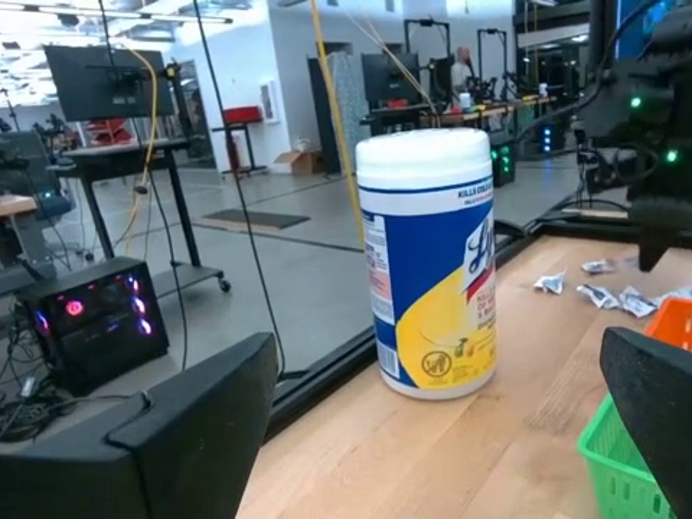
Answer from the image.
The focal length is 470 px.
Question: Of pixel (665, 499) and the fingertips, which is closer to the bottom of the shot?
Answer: pixel (665, 499)

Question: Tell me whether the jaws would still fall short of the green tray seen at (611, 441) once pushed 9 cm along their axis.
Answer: yes

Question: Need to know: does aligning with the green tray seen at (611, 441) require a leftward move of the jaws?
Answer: no

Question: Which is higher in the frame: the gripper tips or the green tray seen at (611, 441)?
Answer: the gripper tips

